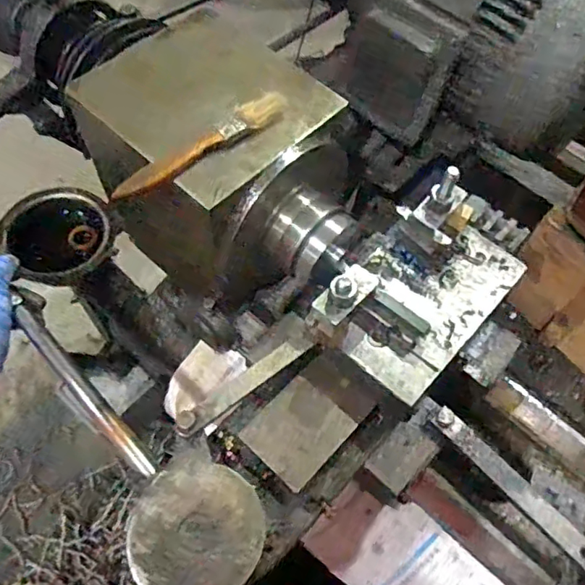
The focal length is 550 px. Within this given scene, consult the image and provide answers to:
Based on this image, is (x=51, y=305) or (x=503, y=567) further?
(x=51, y=305)

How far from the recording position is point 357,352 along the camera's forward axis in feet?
1.477

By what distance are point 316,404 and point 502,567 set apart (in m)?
0.201

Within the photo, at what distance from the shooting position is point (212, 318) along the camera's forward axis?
55.1cm

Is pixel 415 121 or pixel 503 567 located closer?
pixel 503 567

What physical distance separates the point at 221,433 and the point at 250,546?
9.6 centimetres

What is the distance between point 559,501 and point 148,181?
0.447 meters

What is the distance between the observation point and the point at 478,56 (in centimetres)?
57.4

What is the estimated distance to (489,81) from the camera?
1.926ft

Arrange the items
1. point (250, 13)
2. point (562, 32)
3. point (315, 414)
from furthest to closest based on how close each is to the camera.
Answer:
1. point (250, 13)
2. point (562, 32)
3. point (315, 414)

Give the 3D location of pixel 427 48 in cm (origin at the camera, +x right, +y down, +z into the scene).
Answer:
(13.7, -24.7, 55.9)

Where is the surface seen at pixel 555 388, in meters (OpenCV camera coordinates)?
(0.315, 0.115, 0.651)

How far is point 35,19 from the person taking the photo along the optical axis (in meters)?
0.535

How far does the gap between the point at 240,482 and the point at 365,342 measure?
149 mm

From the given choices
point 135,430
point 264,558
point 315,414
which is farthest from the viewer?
point 135,430

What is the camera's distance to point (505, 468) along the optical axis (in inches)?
17.73

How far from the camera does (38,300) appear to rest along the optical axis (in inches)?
23.19

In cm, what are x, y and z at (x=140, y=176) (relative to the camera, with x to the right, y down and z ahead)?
(-10.8, -8.3, 39.6)

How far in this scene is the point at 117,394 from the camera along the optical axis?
2.268ft

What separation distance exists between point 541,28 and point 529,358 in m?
0.371

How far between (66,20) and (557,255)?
554 millimetres

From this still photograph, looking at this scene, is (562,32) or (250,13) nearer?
(562,32)

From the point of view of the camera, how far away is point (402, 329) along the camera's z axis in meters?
0.452
